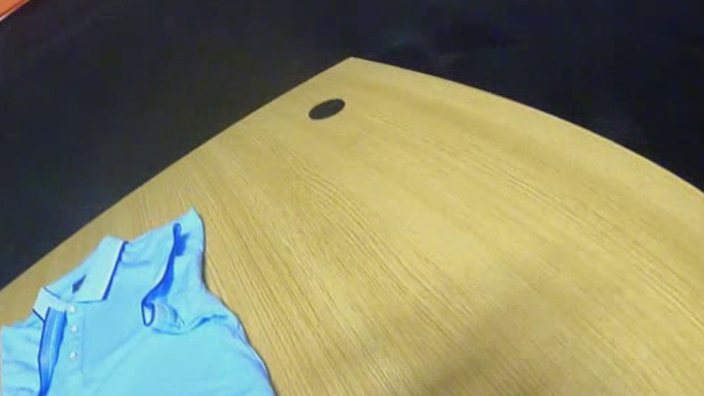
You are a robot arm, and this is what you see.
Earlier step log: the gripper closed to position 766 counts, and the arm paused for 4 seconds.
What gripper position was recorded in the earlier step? 766 counts
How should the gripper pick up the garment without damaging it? Pinch the fabric gently and lift slowly
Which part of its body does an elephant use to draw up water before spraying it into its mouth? Its trunk
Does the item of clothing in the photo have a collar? Yes, it does
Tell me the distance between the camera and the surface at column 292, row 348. 285 millimetres
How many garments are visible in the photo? One
